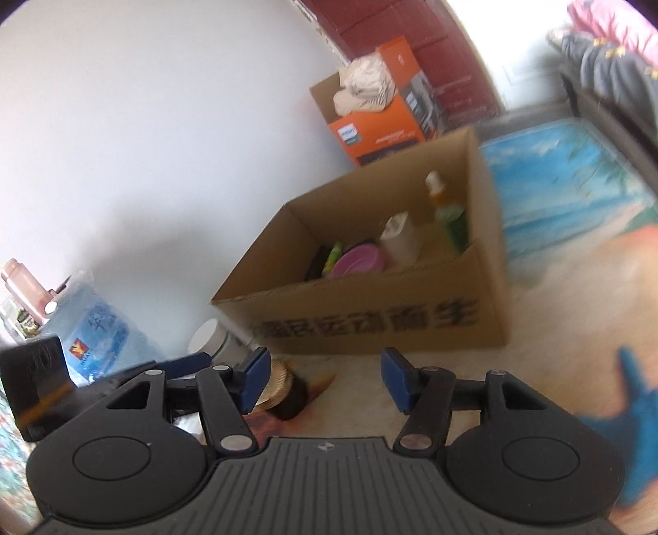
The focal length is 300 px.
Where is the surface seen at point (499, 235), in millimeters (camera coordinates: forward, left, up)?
(252, -160, 42)

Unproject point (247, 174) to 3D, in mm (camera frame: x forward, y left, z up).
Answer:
(1077, 297, 398)

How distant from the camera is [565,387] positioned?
0.514ft

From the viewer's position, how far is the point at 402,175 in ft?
1.163

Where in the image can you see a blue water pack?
(98, 333)

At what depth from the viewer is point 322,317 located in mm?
267

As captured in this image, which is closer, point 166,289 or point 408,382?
point 408,382

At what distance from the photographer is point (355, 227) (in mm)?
444

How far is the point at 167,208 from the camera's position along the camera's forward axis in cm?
84.4

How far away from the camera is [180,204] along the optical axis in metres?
0.877

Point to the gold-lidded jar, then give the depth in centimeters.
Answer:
[284,390], 27.8 centimeters

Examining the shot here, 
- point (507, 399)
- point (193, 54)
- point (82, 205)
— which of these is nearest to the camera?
point (507, 399)

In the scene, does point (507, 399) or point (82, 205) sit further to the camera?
point (82, 205)

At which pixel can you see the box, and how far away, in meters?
(370, 321), 0.244 meters

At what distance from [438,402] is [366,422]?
19.0 cm

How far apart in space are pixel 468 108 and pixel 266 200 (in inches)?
55.38

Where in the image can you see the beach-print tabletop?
(575,197)

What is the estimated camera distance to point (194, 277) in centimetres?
89.8

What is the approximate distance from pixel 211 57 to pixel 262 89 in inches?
11.14

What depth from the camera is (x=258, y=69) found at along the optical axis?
1144mm

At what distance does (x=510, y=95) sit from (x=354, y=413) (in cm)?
195.5

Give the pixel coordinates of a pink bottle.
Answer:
[24,288]
